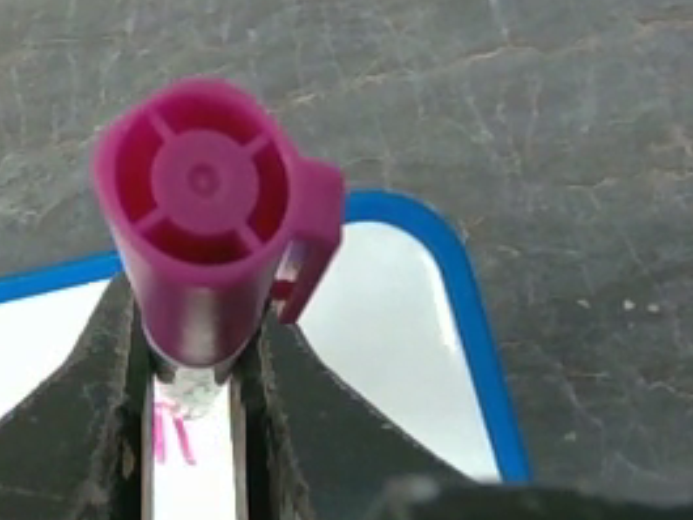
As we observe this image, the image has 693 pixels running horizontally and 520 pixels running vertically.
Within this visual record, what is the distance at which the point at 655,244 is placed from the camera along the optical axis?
1.114 ft

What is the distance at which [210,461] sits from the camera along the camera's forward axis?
24.1 cm

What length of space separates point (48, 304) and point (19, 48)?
9.95 inches

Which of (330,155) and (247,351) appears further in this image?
(330,155)

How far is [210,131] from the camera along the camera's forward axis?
79mm

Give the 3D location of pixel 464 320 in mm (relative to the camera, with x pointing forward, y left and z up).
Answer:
(218, -24, -12)

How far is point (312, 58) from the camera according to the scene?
0.399m

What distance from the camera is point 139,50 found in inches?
16.84

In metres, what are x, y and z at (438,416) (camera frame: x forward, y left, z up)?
(0.226, -0.019, -0.033)

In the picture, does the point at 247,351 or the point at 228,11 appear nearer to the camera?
the point at 247,351

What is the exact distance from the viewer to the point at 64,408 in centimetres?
9.6

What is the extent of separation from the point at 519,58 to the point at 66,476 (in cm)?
31.6

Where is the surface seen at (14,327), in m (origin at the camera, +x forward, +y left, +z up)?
(0.240, 0.080, -0.017)

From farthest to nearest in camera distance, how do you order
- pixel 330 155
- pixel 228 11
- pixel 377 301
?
pixel 228 11 > pixel 330 155 > pixel 377 301

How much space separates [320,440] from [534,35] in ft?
1.001

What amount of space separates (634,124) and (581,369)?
8.4cm

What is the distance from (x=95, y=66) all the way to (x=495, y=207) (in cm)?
18.8

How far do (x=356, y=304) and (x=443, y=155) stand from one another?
0.160 m

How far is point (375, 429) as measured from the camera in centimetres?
9.6

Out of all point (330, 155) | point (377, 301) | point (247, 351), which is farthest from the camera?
point (330, 155)

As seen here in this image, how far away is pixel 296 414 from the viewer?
0.319ft

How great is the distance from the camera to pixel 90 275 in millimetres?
231
